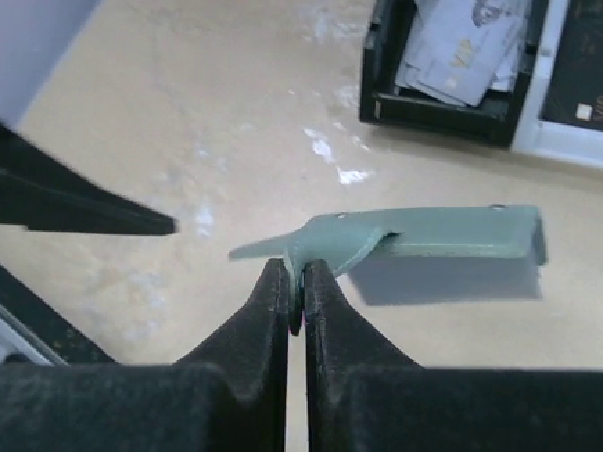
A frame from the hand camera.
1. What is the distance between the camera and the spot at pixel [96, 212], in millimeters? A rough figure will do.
199mm
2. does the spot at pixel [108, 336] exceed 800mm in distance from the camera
nope
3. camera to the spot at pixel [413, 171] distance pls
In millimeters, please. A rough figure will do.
455mm
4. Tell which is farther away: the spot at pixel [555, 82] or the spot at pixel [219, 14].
the spot at pixel [219, 14]
